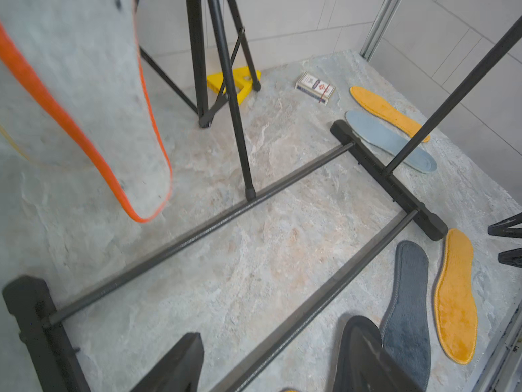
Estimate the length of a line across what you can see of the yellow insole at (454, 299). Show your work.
Real span: about 23.0 cm
Edges: (450, 229), (458, 363)
Apparent span = sqrt((458 - 450)^2 + (363 - 229)^2) = 134 px
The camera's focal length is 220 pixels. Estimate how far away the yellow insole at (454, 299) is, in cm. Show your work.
Distance = focal length * real span / apparent span = 220 * 23.0 / 134 = 37.8 cm
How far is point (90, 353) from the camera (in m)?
0.256
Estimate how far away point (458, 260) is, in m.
0.434
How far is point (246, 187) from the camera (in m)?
0.374
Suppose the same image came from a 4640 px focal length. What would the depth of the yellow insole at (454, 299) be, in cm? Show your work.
Distance = focal length * real span / apparent span = 4640 * 23.0 / 134 = 796.4 cm
